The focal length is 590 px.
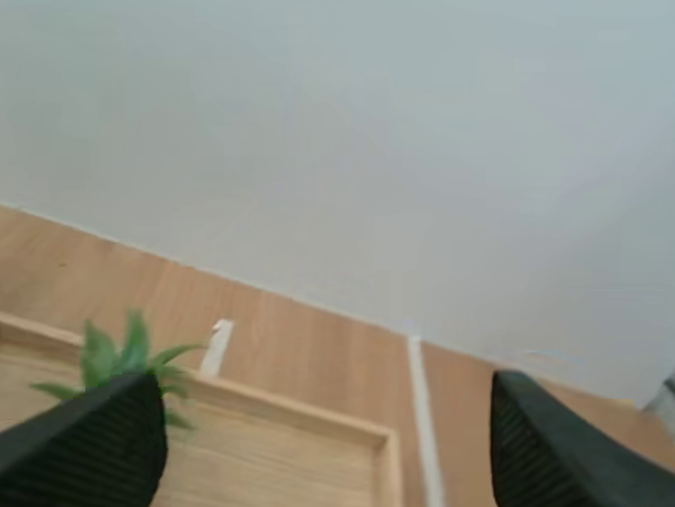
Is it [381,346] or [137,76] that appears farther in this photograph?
[381,346]

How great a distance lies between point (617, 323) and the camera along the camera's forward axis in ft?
1.746

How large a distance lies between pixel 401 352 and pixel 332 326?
0.064m

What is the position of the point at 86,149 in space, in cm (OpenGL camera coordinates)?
(-19.4, 8.1, -47.4)

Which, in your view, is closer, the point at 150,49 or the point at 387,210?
the point at 150,49

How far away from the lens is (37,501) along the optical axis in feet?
0.267

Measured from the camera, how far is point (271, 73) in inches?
17.21

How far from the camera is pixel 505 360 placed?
554 millimetres

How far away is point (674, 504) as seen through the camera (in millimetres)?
62

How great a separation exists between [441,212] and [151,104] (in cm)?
24.0

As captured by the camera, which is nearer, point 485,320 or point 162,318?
point 162,318

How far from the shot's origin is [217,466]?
0.341 meters

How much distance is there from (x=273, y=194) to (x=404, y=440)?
0.216 meters

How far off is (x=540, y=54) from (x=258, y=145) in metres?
0.225

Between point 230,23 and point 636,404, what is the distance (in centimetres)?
51.7

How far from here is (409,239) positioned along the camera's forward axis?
0.499m

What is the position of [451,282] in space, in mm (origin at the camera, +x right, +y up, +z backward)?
(101, -25, -517)

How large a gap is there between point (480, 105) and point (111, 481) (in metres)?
0.401

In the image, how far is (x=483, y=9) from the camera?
40.7cm

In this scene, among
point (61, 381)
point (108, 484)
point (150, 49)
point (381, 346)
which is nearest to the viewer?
point (108, 484)

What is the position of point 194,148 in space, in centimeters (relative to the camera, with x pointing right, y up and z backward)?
(-11.0, 8.2, -46.8)

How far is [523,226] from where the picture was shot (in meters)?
0.490

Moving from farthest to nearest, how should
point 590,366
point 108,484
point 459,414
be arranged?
point 590,366
point 459,414
point 108,484
